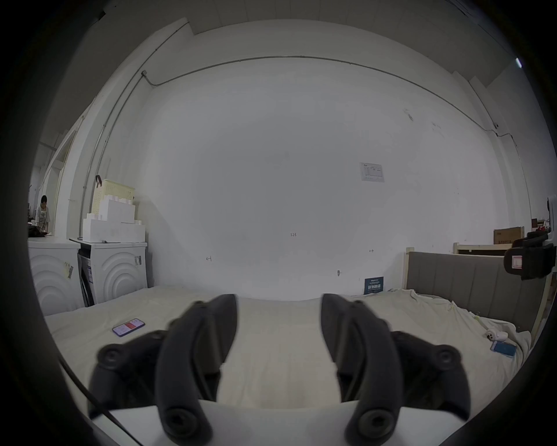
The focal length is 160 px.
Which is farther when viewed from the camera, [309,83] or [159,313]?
[309,83]

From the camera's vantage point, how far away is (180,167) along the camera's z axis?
1.264 meters

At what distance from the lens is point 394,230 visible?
1138 mm

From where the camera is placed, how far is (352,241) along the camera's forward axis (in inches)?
45.19

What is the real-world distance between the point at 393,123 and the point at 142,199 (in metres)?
2.671

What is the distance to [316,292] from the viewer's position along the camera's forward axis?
1.121 m

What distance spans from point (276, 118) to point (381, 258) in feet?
4.822

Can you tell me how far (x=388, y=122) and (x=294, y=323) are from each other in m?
1.924

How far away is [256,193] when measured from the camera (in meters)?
1.209

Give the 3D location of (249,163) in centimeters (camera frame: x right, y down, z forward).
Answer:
(-23.7, -47.9, 123.3)

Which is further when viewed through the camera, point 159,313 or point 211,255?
point 211,255

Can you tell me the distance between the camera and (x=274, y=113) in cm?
126.9

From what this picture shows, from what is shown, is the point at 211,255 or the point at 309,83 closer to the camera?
the point at 211,255

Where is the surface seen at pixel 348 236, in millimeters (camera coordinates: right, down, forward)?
(515, 95, 1153)

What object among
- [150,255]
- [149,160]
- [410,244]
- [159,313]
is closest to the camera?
[159,313]

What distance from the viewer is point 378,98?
49.75 inches

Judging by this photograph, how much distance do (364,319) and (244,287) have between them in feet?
3.927

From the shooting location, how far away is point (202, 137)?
1.280 metres

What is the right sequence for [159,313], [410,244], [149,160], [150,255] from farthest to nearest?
[149,160] > [150,255] > [410,244] > [159,313]

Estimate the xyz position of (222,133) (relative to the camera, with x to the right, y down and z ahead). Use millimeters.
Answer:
(-500, -806, 1272)

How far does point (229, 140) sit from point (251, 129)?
21.2 cm

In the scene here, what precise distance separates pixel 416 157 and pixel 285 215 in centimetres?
146.1

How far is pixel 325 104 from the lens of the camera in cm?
126.4
